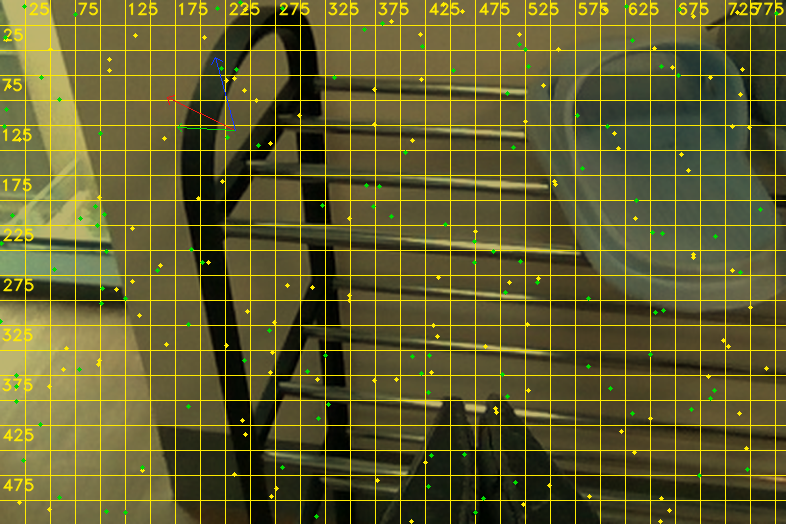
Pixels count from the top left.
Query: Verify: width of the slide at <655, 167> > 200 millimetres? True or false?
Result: false
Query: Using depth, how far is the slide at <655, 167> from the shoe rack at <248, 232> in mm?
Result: 195 millimetres
